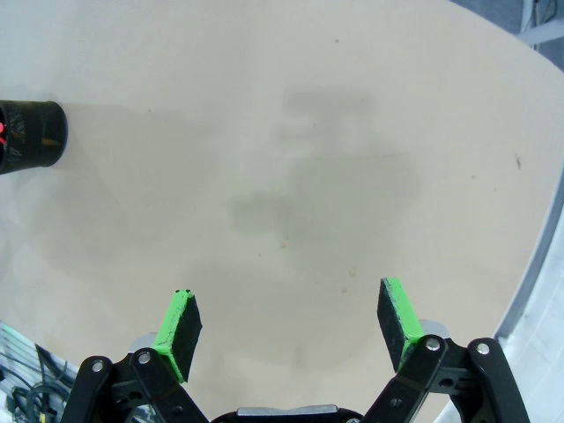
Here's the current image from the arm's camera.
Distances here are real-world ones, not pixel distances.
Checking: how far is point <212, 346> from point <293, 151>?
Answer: 24.3 centimetres
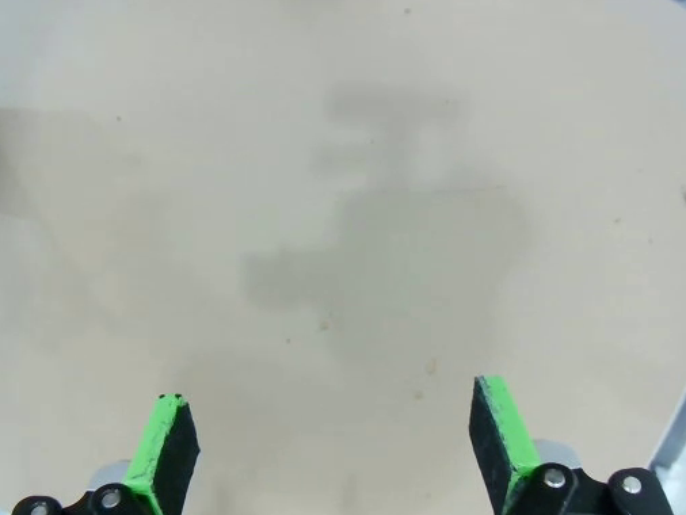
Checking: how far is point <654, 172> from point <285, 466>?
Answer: 34.4 centimetres
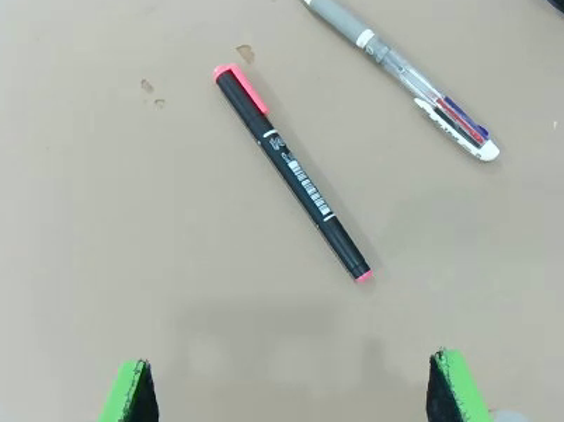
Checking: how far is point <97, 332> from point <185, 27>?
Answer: 17.8 centimetres
